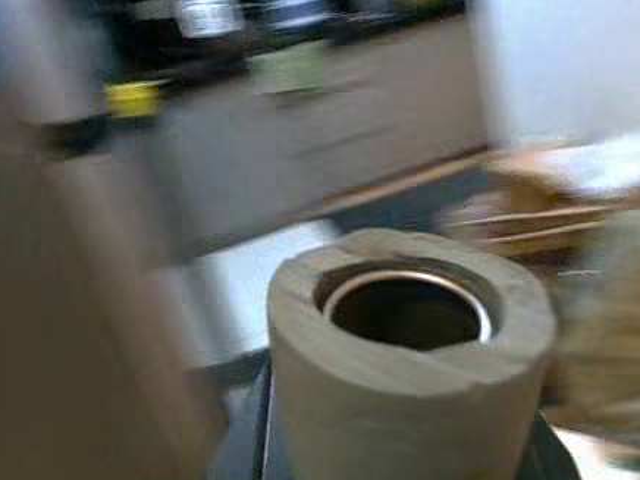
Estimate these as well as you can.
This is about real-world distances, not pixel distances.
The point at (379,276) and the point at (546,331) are 2 centimetres apart.
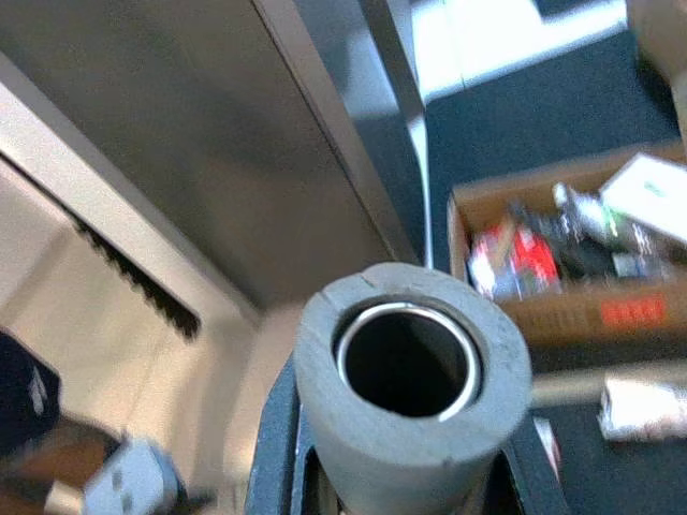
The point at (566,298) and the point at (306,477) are 82 centimetres apart.
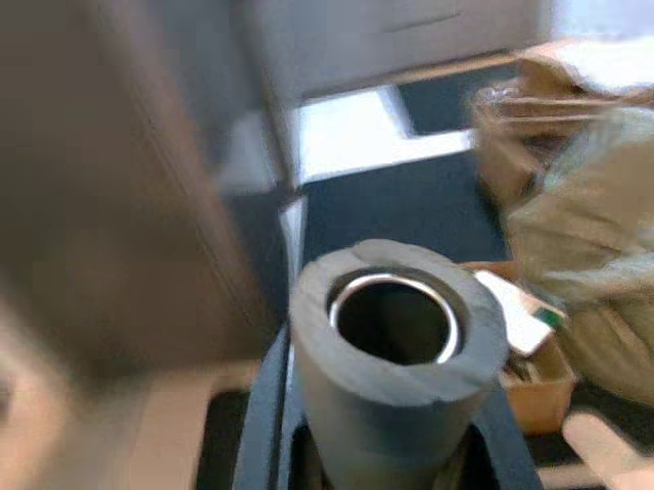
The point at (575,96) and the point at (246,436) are 119 centimetres apart.
